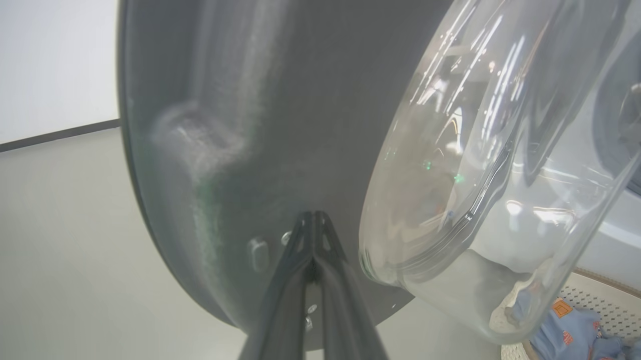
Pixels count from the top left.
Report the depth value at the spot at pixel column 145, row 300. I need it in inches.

21.5in.

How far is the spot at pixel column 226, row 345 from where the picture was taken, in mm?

488mm.

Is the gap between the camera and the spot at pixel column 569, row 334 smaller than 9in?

No.

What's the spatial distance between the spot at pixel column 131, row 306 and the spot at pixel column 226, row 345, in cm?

24.6cm.

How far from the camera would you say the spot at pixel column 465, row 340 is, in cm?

49.1cm.

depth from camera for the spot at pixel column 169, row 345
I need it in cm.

49.4cm.

